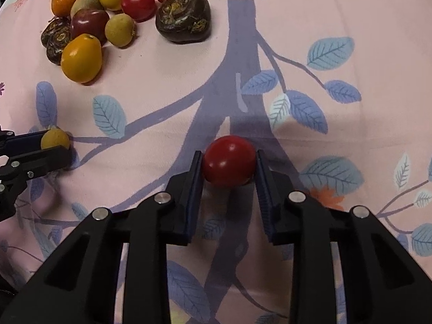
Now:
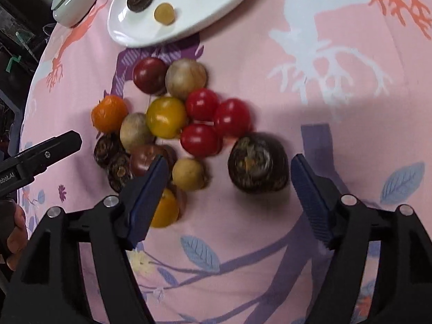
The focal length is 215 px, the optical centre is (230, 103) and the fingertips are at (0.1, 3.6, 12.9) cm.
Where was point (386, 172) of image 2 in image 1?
[312, 38]
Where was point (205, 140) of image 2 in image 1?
[143, 0]
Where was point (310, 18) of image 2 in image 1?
out of view
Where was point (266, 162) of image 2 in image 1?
[189, 1]
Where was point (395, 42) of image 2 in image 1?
out of view
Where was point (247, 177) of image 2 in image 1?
[170, 17]
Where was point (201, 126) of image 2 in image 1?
out of view
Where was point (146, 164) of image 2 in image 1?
[86, 17]
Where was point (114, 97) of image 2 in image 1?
out of view
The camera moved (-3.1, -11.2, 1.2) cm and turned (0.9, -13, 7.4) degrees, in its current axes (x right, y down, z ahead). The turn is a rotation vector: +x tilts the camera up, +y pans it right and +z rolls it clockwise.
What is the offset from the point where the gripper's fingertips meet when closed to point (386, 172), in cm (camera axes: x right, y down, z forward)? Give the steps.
Match in image 1: (312, 38)
Lens distortion: too large to triangulate
Estimated depth ≈ 12.8 cm
Right of the camera ≈ 12.1 cm
Down from the camera ≈ 5.3 cm
Offset = (right, down, depth) − fingertips = (12.1, 5.3, 12.8) − (0.1, 3.6, 12.9) = (12.0, 1.7, -0.1) cm
Is that point where the fingertips would close? no
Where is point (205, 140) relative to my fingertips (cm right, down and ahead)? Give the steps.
Match in image 1: (143, 0)
Lens distortion: too large to triangulate
Estimated depth ≈ 16.7 cm
Right of the camera = (x − centre x) × depth / focal length = (205 − 230) × 16.7 / 215 = -1.9 cm
Down from the camera = (y − centre y) × depth / focal length = (140 − 103) × 16.7 / 215 = 2.9 cm
Offset = (right, down, depth) − fingertips = (-1.9, 2.9, 16.7) − (0.1, 3.6, 12.9) = (-2.0, -0.7, 3.8) cm
Is that point where the fingertips would close? no
